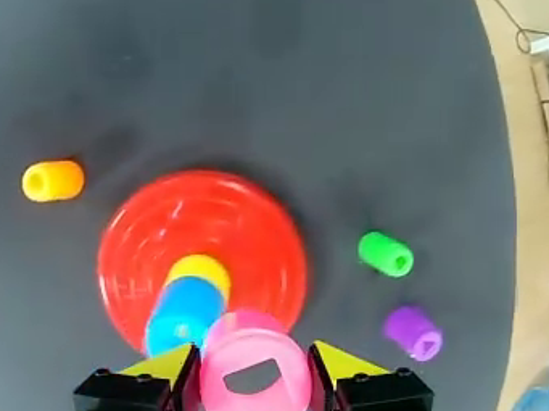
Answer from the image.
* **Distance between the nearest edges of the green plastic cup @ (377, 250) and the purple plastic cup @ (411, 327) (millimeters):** 57
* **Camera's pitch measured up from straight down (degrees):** 9
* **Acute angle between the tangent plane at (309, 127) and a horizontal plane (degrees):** 0
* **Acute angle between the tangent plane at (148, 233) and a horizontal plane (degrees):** 4
